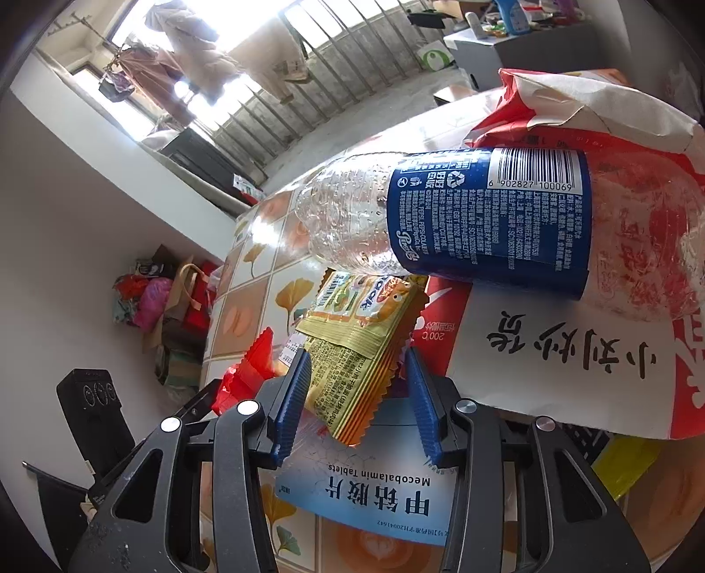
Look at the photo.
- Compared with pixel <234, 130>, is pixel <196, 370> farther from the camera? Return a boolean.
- False
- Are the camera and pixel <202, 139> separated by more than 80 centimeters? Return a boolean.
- True
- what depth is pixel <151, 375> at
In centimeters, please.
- 96.3 centimeters
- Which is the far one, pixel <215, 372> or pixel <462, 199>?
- Pixel <215, 372>
